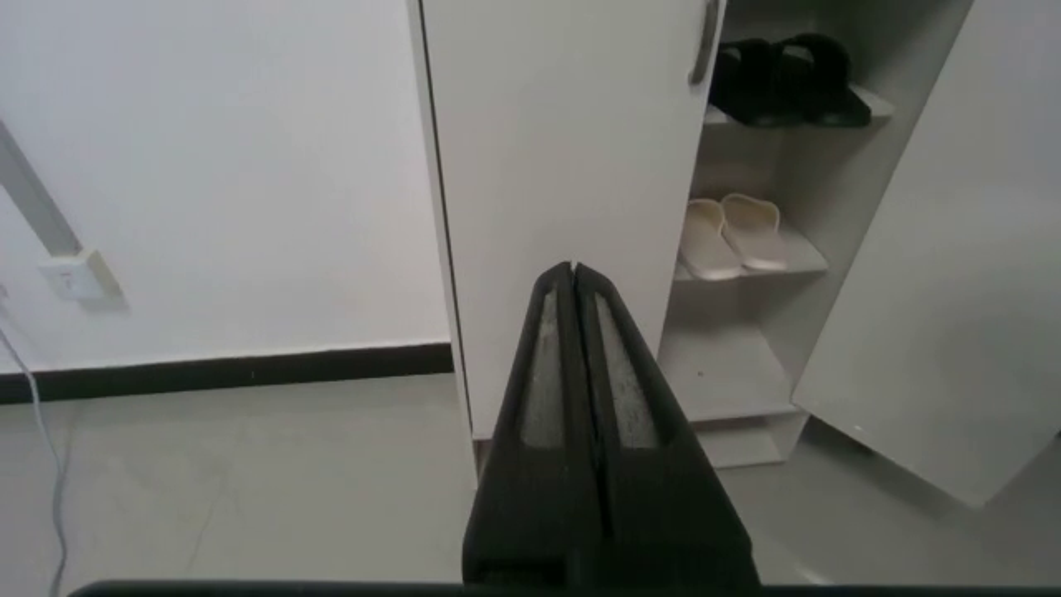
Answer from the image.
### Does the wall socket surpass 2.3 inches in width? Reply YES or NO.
YES

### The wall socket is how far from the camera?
30 inches

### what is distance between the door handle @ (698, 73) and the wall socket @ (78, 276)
34 inches

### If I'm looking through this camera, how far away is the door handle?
17 inches

